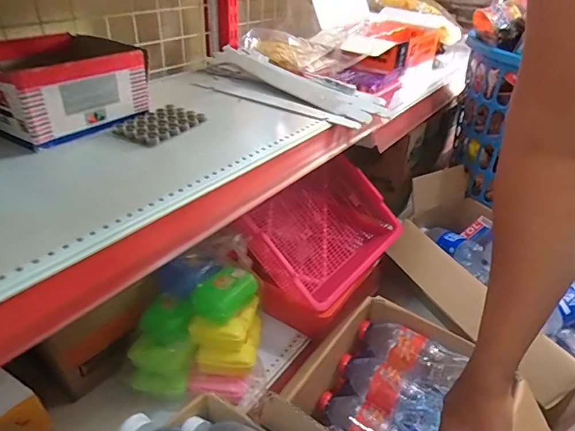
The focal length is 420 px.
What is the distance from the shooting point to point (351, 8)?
3.477 ft

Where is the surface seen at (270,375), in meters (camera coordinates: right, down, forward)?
(-0.027, 0.258, 0.669)

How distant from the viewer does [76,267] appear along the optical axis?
349 millimetres

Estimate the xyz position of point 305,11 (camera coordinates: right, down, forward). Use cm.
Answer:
(5.0, -54.3, 110.3)

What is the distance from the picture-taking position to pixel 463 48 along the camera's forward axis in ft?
4.133

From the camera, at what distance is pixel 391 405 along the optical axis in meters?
0.605

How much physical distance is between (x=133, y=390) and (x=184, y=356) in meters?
0.090

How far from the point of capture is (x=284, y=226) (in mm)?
801

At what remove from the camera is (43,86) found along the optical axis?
0.473m

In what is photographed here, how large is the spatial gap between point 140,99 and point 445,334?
574 mm

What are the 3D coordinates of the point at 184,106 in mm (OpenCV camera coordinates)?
(-153, -163, 627)

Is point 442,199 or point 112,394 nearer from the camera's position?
point 112,394

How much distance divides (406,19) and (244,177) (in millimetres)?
807

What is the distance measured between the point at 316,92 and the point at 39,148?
0.411m

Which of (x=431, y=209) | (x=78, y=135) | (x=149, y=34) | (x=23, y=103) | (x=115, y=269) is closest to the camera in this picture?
(x=115, y=269)

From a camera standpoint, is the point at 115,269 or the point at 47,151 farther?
the point at 47,151

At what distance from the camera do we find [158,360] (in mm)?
612

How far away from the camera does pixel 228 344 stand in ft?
1.982

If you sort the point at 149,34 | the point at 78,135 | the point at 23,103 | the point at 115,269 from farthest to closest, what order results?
1. the point at 149,34
2. the point at 78,135
3. the point at 23,103
4. the point at 115,269

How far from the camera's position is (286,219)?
81.9 cm

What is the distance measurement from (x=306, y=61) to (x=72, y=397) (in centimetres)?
69.3

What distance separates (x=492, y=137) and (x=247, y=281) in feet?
2.136
